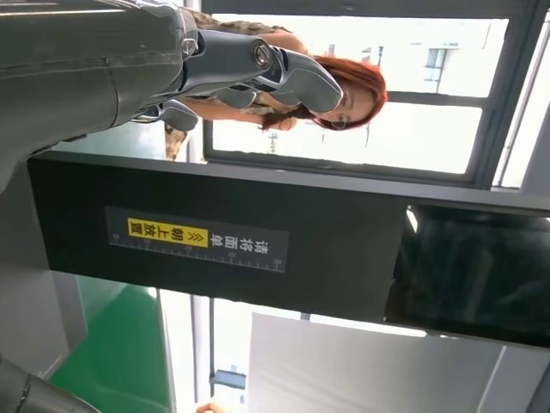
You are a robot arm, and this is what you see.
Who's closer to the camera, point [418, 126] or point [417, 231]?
point [417, 231]
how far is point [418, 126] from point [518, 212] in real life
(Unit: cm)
293 centimetres
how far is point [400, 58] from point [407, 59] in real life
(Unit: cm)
6 centimetres
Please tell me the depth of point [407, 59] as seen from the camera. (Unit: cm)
293 centimetres
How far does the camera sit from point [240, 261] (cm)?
41 centimetres
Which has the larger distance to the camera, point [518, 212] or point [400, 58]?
point [400, 58]
